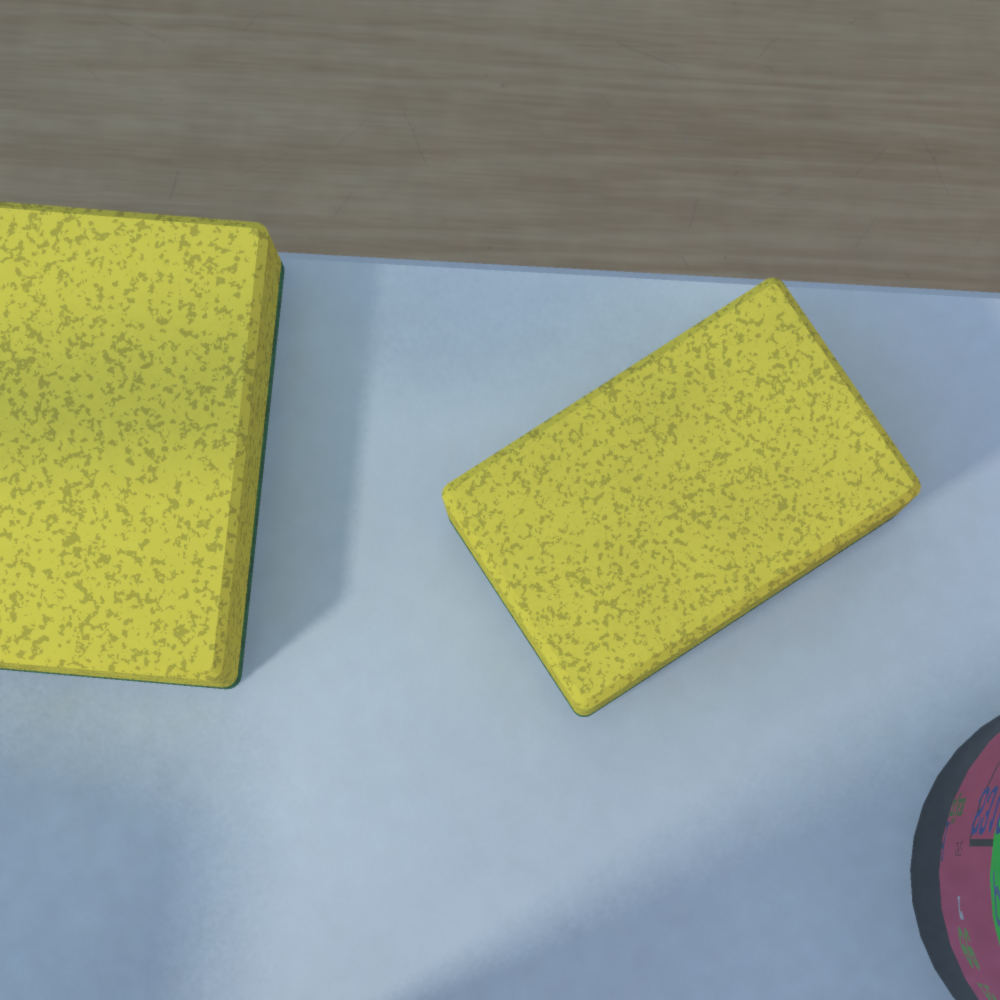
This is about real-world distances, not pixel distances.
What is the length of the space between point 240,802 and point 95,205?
0.77m

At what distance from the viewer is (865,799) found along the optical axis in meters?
0.52

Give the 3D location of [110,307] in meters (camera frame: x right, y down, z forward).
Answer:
(-0.088, -0.044, 0.509)

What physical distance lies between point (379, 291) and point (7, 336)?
0.09 meters

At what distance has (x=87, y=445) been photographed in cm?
50.4

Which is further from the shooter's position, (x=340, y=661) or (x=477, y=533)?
(x=340, y=661)

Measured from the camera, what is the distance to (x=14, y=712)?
20.86 inches

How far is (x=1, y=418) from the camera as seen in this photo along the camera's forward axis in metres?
0.51

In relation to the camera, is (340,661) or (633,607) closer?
(633,607)

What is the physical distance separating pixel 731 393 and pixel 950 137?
2.551 feet

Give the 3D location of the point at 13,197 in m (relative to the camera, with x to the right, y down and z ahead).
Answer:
(-0.269, -0.167, 1.239)

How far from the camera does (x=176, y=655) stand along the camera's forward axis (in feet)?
1.63

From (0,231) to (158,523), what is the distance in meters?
0.08

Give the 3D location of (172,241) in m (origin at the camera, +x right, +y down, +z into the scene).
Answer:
(-0.075, -0.059, 0.511)

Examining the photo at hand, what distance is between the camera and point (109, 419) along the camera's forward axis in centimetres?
50.5

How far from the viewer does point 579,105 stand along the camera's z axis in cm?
124.0

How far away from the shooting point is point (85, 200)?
1.24m

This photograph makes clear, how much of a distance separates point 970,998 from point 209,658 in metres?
0.18

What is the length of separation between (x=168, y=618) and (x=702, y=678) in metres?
0.13

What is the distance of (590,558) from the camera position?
0.50m
